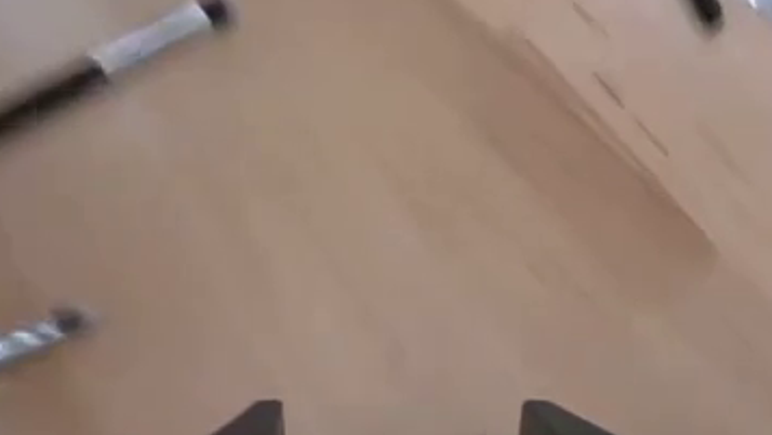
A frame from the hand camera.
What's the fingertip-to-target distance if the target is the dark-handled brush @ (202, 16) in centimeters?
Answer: 13.3 cm.
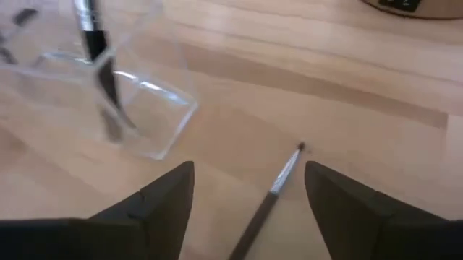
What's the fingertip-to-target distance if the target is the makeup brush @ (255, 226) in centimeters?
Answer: 4.0 cm.
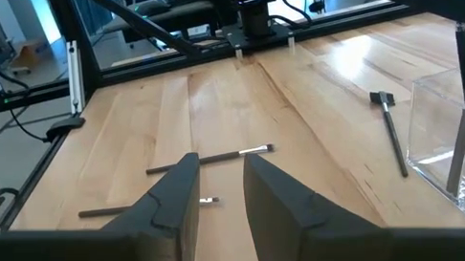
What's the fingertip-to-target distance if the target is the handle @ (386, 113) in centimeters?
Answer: 30.7 cm.
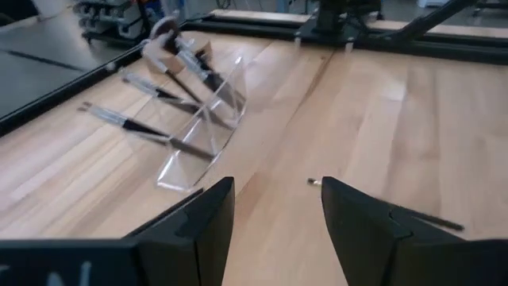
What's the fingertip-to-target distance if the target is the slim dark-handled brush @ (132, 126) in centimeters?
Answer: 18.9 cm.
